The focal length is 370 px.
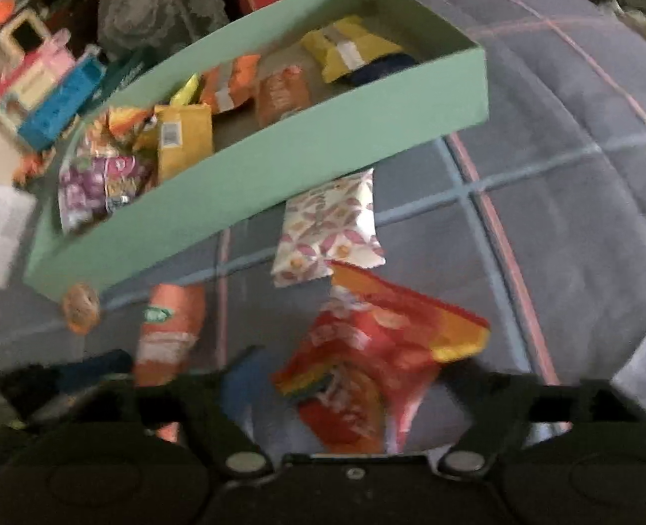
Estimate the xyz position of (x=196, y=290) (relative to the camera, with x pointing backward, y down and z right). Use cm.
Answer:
(-22.5, 1.7, -8.0)

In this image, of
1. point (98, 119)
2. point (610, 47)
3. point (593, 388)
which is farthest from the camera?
point (98, 119)

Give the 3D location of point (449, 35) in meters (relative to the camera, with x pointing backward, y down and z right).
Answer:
(-0.204, -0.152, 0.081)

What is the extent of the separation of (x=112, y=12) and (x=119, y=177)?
1014mm

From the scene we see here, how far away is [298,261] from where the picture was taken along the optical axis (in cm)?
19.5

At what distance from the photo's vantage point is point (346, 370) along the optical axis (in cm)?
12.6

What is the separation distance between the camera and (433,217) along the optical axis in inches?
7.77

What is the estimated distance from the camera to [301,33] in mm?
354

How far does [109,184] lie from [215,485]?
29.8cm

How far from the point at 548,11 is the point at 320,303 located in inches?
14.65

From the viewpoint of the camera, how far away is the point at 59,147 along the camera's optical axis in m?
0.676

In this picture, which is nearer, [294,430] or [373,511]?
[373,511]

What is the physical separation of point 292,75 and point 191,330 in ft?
0.653

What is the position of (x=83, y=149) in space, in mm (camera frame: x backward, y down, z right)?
(-331, -121, -263)

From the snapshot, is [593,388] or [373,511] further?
[593,388]

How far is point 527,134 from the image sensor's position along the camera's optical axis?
200 mm

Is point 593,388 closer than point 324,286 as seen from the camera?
Yes

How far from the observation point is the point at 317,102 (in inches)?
10.96

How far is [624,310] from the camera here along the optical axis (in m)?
0.133

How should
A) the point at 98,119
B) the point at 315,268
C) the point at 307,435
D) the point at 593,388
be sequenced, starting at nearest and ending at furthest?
the point at 593,388, the point at 307,435, the point at 315,268, the point at 98,119

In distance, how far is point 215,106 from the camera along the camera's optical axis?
1.010 ft

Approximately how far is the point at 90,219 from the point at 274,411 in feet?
0.727

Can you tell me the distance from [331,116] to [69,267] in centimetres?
22.1
